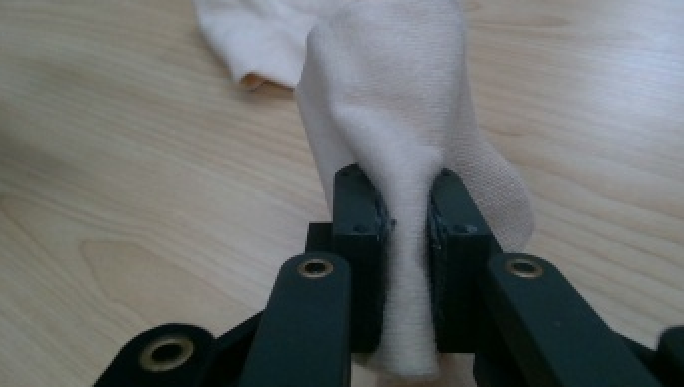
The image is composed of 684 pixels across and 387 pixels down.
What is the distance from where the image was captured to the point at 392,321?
0.083 meters

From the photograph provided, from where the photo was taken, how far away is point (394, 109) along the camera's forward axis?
98 mm

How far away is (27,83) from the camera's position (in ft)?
0.856

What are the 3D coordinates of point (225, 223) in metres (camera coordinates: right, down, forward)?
(-0.049, 0.013, 0.186)

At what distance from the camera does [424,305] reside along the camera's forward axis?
0.274 ft

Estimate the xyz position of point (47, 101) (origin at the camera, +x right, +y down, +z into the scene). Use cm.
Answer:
(-16.7, -5.2, 24.9)

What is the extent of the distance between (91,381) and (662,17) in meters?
0.317

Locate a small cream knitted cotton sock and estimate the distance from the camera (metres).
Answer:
(406, 87), 0.096 metres

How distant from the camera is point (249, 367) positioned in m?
0.053

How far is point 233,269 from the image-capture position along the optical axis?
0.567ft

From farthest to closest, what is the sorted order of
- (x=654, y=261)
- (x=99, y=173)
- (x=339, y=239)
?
(x=99, y=173), (x=654, y=261), (x=339, y=239)

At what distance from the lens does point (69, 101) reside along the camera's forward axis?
246mm

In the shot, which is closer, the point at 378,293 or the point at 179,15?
the point at 378,293

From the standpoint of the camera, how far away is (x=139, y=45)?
0.271 meters

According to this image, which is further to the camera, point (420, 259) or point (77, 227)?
point (77, 227)

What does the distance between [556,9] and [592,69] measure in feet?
0.176

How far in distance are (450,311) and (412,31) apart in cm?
6.1

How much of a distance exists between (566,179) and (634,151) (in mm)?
35
